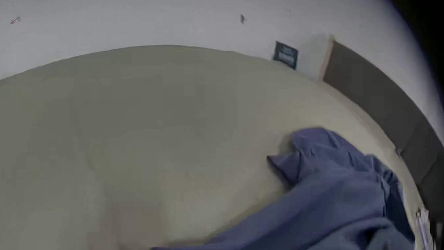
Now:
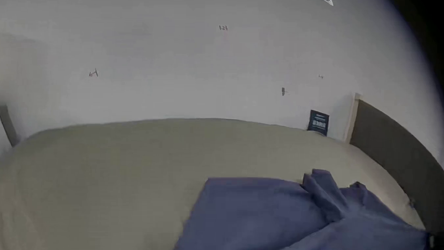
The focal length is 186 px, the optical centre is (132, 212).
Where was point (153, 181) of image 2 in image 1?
[52, 109]
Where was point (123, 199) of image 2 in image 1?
[10, 139]
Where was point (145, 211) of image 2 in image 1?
[29, 146]
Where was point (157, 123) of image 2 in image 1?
[86, 57]
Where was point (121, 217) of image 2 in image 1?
[0, 161]
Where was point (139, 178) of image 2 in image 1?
[38, 110]
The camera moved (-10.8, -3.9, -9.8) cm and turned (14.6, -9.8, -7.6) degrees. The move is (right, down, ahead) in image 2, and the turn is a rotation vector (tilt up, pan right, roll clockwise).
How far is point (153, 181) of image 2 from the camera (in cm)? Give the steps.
In image 1: (52, 109)
Lens distortion: too large to triangulate
Depth by eye ~ 40.5 cm
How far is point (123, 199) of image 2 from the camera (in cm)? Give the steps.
In image 1: (10, 139)
Lens distortion: too large to triangulate
Depth by eye ~ 37.0 cm
